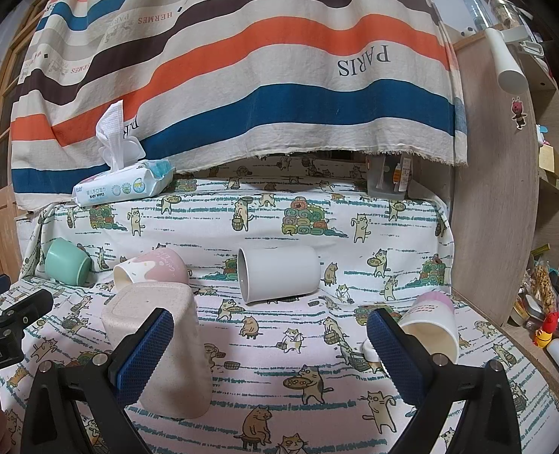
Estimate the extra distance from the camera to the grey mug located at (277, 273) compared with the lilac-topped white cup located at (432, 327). Approx. 15.3 centimetres
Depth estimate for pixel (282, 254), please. Approx. 32.2 centimetres
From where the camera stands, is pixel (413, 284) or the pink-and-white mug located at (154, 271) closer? The pink-and-white mug located at (154, 271)
